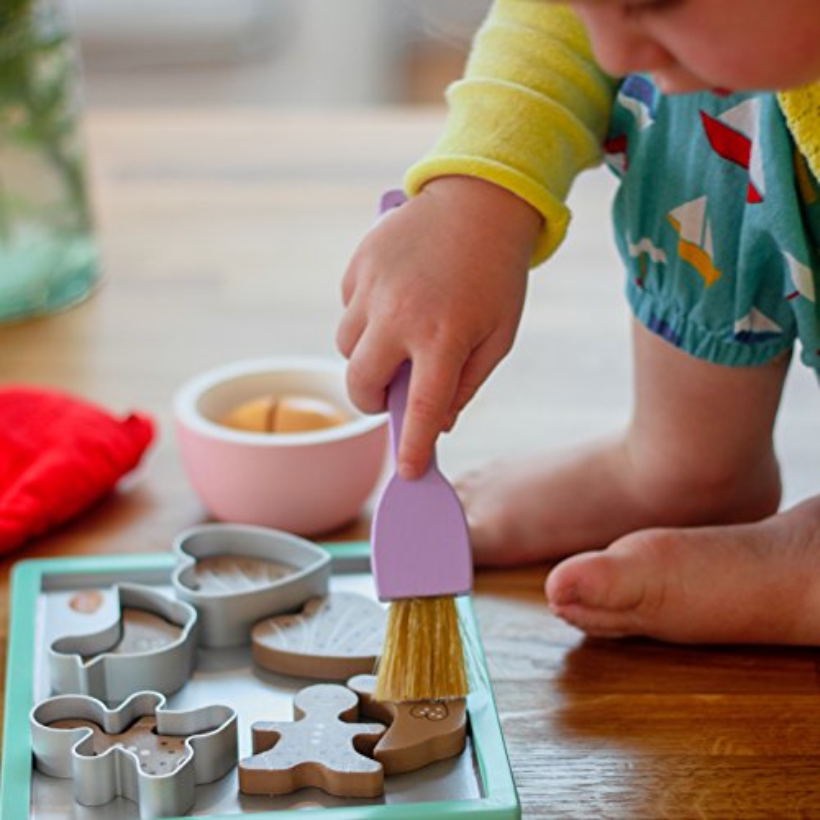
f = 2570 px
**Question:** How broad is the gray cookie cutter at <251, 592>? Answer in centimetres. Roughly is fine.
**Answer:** 5 centimeters

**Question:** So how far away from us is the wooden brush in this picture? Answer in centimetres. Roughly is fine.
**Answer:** 79 centimeters

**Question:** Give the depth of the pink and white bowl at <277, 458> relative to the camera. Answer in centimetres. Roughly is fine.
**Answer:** 94 centimeters

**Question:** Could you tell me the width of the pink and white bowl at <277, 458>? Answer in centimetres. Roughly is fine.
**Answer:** 8 centimeters

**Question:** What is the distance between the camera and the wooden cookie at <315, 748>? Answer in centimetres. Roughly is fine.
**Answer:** 79 centimeters

